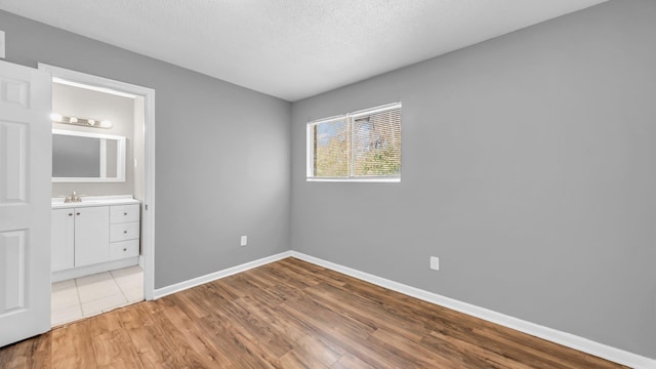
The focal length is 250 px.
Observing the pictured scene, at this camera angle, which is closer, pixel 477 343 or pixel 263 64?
pixel 477 343

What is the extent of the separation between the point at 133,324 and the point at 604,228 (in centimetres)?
371

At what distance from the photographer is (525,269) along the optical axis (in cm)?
203

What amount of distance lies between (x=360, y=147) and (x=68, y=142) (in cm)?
389

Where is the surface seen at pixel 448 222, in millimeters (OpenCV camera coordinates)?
(1171, 374, 2426)

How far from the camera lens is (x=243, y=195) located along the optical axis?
338 cm

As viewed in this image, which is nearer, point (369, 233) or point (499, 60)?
point (499, 60)

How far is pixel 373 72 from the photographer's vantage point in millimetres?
2840

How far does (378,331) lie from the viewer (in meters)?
2.03

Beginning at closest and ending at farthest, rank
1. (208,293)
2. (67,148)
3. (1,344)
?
(1,344), (208,293), (67,148)

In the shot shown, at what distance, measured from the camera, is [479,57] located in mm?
2240

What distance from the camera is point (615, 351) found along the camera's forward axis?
5.55ft

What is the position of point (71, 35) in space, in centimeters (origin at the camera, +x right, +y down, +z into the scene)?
(-217, -126, 211)

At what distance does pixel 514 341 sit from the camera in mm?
1896

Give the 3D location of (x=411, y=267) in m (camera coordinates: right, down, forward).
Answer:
(0.90, 0.88, 2.67)

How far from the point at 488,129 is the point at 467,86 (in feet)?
1.48

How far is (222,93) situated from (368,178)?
211cm

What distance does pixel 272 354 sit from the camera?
1773mm

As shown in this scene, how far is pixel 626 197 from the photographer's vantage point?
167 cm

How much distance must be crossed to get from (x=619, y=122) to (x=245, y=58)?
308 centimetres

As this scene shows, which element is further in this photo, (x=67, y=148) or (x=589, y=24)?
(x=67, y=148)

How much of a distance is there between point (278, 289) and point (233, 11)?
8.60 ft

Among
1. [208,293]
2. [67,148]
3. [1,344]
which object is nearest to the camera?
[1,344]
